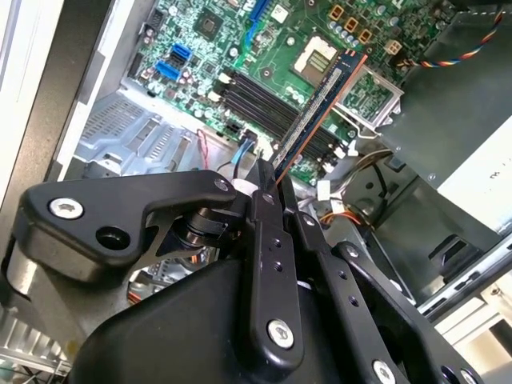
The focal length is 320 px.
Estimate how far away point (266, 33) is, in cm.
30.8
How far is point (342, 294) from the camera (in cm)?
8.3
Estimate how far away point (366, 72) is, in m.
0.32
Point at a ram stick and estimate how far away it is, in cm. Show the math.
Location: (334, 83)
Edges: (275, 169), (357, 52)
Size in pixels = √((357 - 275)² + (169 - 52)²) = 143 px
True size ≈ 6.0 cm
Depth = focal length · true size / size in pixels = 320 · 6.0 / 143 = 13.4 cm
